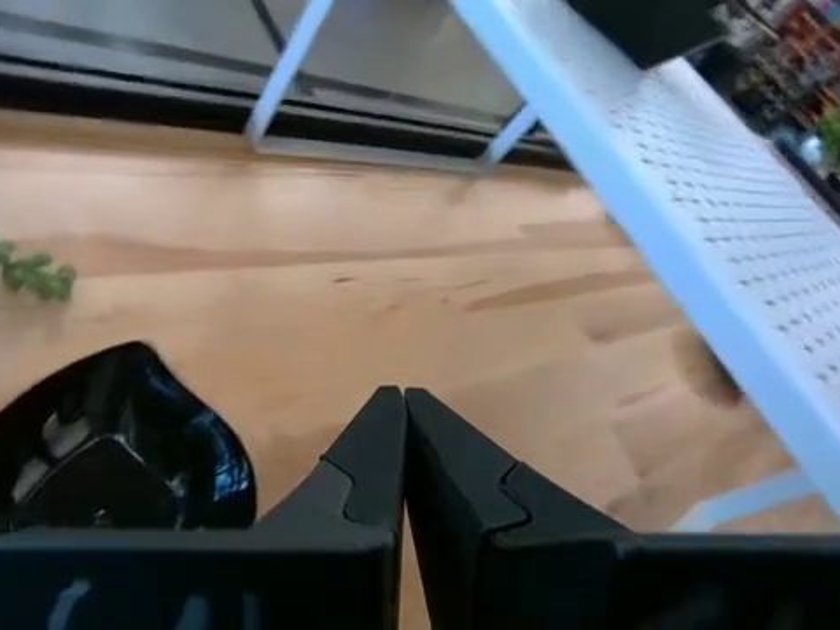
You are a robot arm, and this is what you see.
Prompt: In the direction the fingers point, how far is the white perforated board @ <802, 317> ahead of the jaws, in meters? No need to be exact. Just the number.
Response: 0.07

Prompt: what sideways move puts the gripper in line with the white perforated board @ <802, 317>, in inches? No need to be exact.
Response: right: 5

